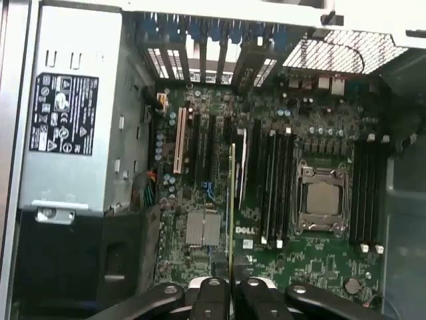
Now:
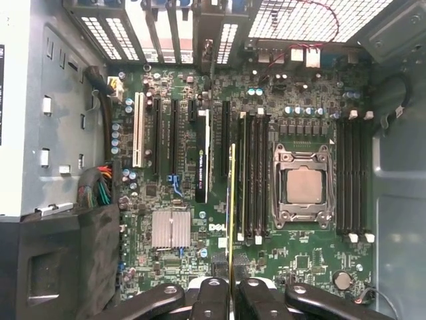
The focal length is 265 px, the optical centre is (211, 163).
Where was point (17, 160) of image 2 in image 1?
[103, 168]
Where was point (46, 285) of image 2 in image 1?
[115, 268]
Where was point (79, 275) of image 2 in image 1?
[137, 262]
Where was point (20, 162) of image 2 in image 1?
[105, 169]
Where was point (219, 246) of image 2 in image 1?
[244, 247]
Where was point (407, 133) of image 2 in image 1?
[419, 158]
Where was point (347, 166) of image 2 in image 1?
[362, 183]
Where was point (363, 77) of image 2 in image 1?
[382, 103]
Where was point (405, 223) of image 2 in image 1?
[413, 238]
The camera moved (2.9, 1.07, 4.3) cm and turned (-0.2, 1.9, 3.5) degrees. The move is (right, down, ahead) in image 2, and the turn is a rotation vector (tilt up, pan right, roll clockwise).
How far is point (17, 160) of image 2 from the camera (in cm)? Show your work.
Match in image 1: (103, 168)
Lens distortion: small
Without the rotation = (103, 168) rotated by (0.2, -1.9, -3.5) degrees = (93, 174)
Shift in x = 93 - 17 = 76 px
Pixels from centre = 93 - 211 = -118 px
Depth = (focal length * move right - pixels from centre * move ahead) / shift = (265 * 2.9 - (-118) * 4.3) / 76 = (768.5 - (-507.4)) / 76 = 1275.9 / 76 = 16.8 cm
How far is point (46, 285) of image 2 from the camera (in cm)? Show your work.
Match in image 1: (115, 268)
Lens distortion: small
Without the rotation = (115, 268) rotated by (0.2, -1.9, -3.5) degrees = (112, 274)
Shift in x = 112 - 46 = 66 px
Pixels from centre = 112 - 211 = -99 px
Depth = (focal length * move right - pixels from centre * move ahead) / shift = (265 * 2.9 - (-99) * 4.3) / 66 = (768.5 - (-425.7)) / 66 = 1194.2 / 66 = 18.1 cm
